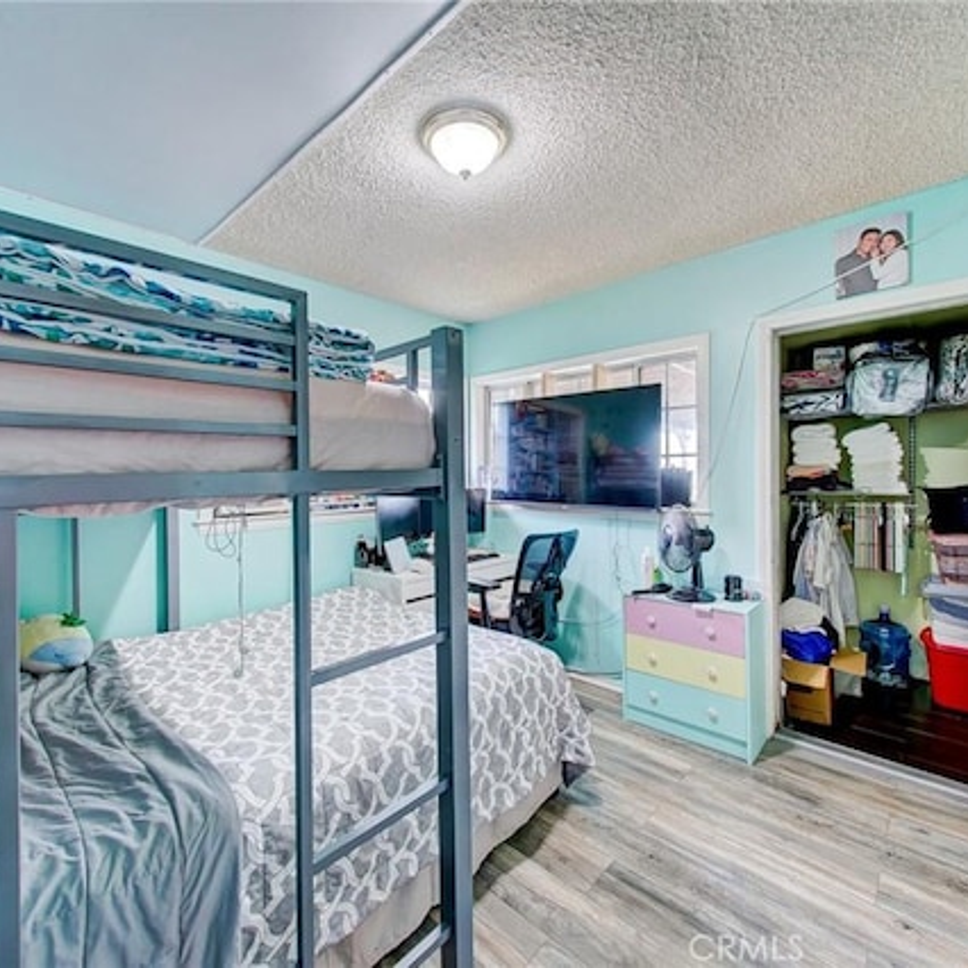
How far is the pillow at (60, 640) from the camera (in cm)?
190.3
